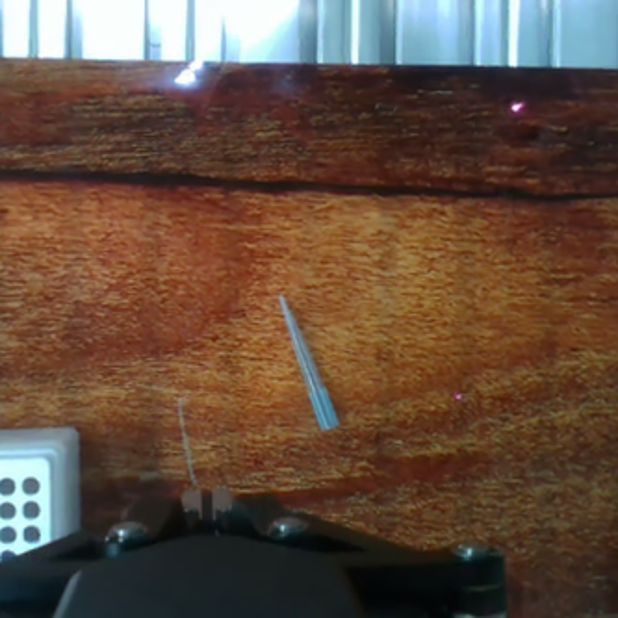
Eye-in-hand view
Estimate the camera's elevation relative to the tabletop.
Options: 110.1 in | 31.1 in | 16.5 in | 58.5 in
16.5 in
